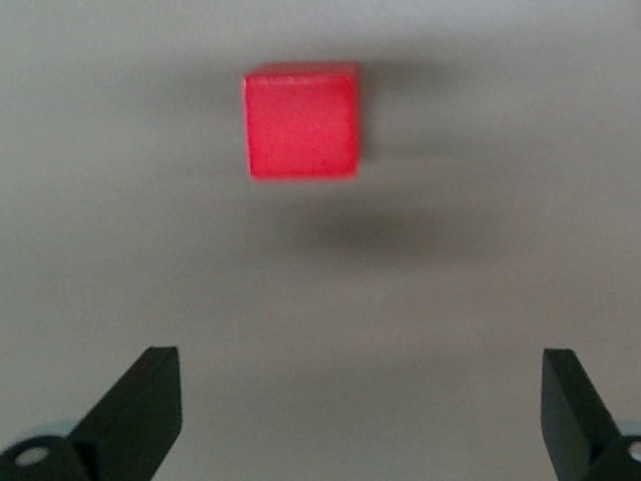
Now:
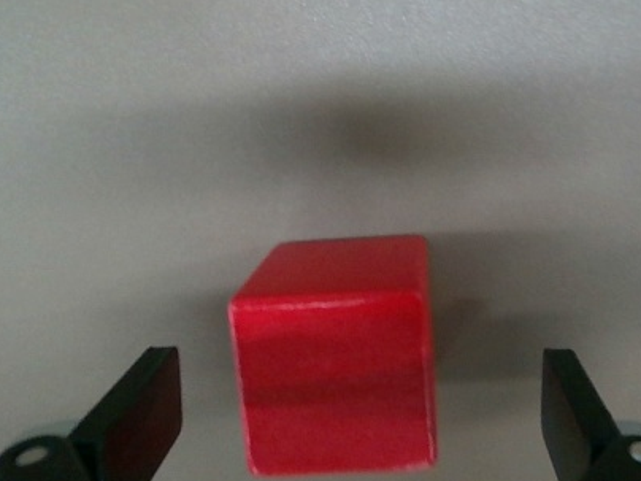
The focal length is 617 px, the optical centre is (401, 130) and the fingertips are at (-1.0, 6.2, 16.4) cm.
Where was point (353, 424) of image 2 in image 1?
[310, 147]
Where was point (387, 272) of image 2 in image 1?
[335, 71]
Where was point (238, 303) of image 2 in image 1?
[247, 78]
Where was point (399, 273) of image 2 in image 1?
[341, 71]
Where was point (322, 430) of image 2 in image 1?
[293, 150]
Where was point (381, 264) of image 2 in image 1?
[331, 69]
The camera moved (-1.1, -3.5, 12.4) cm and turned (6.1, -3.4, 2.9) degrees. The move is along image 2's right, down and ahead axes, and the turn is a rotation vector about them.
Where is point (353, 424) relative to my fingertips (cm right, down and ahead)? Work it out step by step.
In image 1: (310, 147)
Lens distortion: small
Corrected for the turn = (310, 147) rotated by (-6.1, 3.4, -2.9) degrees = (349, 217)
Disparity in y = 217 - 424 = -207 px
Pixels from centre = 217 - 130 = 87 px
Depth = (focal length * move down - pixels from centre * move ahead) / disparity = (617 * (-3.5) - 87 * 12.4) / (-207) = (-2159.5 - 1078.8) / (-207) = -3238.3 / (-207) = 15.6 cm
Right of the camera = (x - centre x) * depth / focal length = (353 - 401) * 15.6 / 617 = -1.2 cm
Down from the camera = (y - centre y) * depth / focal length = (424 - 130) * 15.6 / 617 = 7.4 cm
From the fingertips = (right, down, depth) - fingertips = (-1.2, 7.4, 15.6) - (-1.0, 6.2, 16.4) = (-0.2, 1.2, -0.8) cm
Would the fingertips close on that exact spot? maybe
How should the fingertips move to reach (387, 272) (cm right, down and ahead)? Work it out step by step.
In image 1: (335, 71)
Lens distortion: small
Corrected for the turn = (335, 71) rotated by (-6.1, 3.4, -2.9) degrees = (371, 139)
Disparity in y = 139 - 272 = -133 px
Pixels from centre = 139 - 130 = 9 px
Depth = (focal length * move down - pixels from centre * move ahead) / disparity = (617 * (-3.5) - 9 * 12.4) / (-133) = (-2159.5 - 111.6) / (-133) = -2271.1 / (-133) = 17.1 cm
Right of the camera = (x - centre x) * depth / focal length = (387 - 401) * 17.1 / 617 = -0.4 cm
Down from the camera = (y - centre y) * depth / focal length = (272 - 130) * 17.1 / 617 = 3.9 cm
From the fingertips = (right, down, depth) - fingertips = (-0.4, 3.9, 17.1) - (-1.0, 6.2, 16.4) = (0.6, -2.3, 0.7) cm
Would the fingertips close on that exact spot? no
